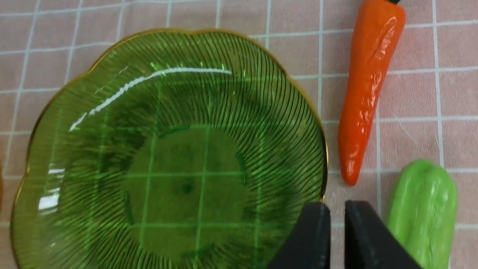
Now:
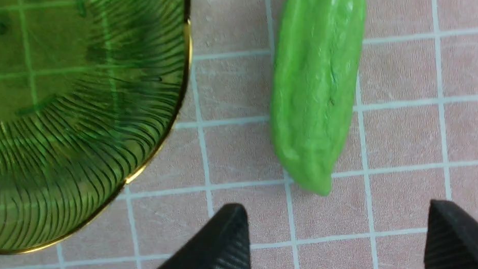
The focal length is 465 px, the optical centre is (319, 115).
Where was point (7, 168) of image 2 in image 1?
out of view
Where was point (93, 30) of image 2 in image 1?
[250, 195]
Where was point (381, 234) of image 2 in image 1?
out of view
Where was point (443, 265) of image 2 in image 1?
on the gripper
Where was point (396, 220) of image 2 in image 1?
out of view
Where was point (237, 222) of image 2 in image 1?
on the gripper
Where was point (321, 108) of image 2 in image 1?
out of view
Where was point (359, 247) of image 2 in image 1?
out of view
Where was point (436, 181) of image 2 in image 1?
out of view
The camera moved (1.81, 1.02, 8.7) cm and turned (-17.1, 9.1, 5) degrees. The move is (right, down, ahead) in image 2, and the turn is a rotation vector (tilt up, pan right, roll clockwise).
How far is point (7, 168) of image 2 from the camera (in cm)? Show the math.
In image 1: out of view, so can't triangulate
Depth by eye ≈ 27.3 cm
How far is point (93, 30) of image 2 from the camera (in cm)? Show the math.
In image 1: (250, 195)
Lens distortion: small
With the camera's turn undone = (250, 195) rotated by (17.1, -9.1, -5) degrees = (174, 65)
Parallax in x = 174 - 93 = 81 px
Pixels from centre = 174 - 319 = -145 px
Depth = (focal length · move right - pixels from centre · move ahead) / parallax = (465 · 1.81 - (-145) · 8.7) / 81 = (841.65 - (-1261.5)) / 81 = 2103.15 / 81 = 26.0 cm
